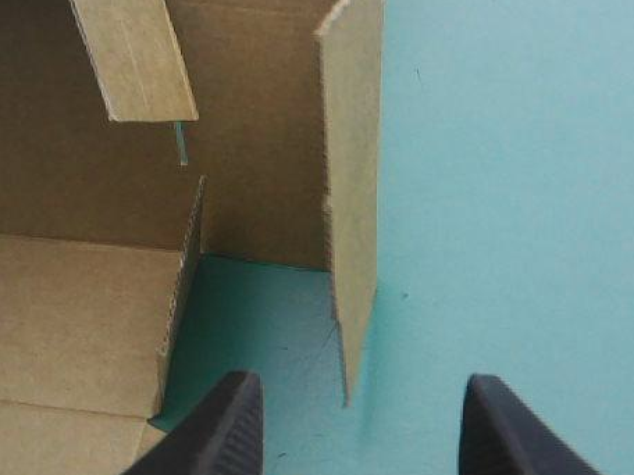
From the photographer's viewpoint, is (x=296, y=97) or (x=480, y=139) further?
(x=480, y=139)

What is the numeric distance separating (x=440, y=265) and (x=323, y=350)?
0.272ft

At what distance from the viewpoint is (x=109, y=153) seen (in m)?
0.33

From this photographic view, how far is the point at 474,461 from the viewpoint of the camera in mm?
108

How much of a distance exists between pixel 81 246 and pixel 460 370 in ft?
0.72

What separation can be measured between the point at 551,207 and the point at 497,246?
43mm

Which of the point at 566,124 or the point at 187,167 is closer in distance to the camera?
the point at 187,167

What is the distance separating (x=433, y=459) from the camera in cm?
33.4

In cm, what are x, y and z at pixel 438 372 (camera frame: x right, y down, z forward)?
(6.4, 7.1, 35.6)

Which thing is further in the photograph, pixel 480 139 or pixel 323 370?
pixel 480 139

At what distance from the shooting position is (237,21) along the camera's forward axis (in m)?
0.27

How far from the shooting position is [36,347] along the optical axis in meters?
0.36

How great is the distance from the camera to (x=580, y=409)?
0.34 meters

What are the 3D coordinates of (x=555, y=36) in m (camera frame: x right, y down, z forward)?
(0.165, -0.139, 0.472)

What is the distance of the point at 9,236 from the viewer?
40.0 centimetres

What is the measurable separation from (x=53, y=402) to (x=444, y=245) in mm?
222

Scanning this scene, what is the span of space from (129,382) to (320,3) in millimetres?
207

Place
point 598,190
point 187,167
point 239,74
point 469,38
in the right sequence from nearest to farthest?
point 239,74, point 187,167, point 598,190, point 469,38

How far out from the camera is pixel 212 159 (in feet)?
1.08

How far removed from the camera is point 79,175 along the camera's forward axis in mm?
351

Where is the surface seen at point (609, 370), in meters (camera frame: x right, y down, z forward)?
(0.151, 0.068, 0.348)

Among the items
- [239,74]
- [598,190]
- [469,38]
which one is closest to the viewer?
[239,74]

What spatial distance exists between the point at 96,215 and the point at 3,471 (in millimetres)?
132
